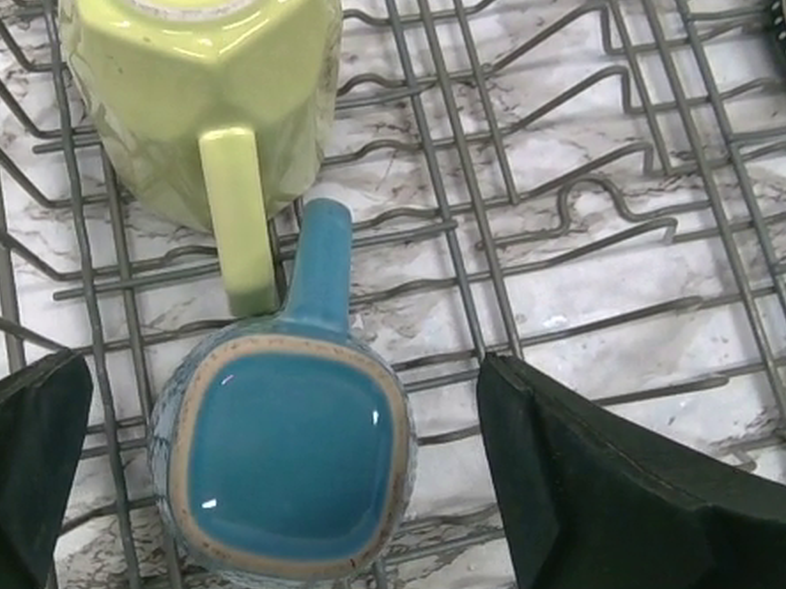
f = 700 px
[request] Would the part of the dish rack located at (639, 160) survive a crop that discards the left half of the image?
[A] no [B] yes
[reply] [B]
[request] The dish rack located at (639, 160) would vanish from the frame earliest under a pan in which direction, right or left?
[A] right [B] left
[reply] [B]
